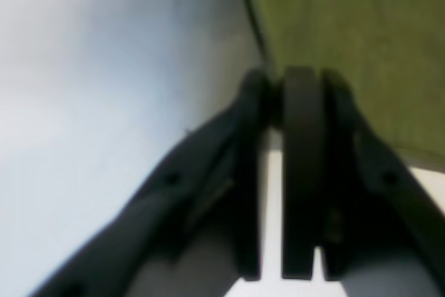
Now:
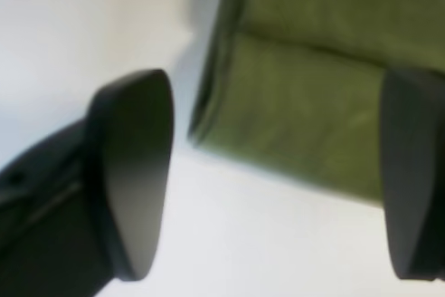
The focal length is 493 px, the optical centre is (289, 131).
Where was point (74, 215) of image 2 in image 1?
on the gripper
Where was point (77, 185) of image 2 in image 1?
on the gripper
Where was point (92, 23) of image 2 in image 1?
out of view
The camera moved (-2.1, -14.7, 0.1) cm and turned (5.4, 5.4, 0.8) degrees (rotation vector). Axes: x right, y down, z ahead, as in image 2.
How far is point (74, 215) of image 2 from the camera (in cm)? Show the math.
Same point in image 1: it moves with the camera, so can't triangulate
Depth by eye ≈ 8.2 cm
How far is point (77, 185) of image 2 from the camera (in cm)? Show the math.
Same point in image 1: it moves with the camera, so can't triangulate
Depth by eye ≈ 8.1 cm
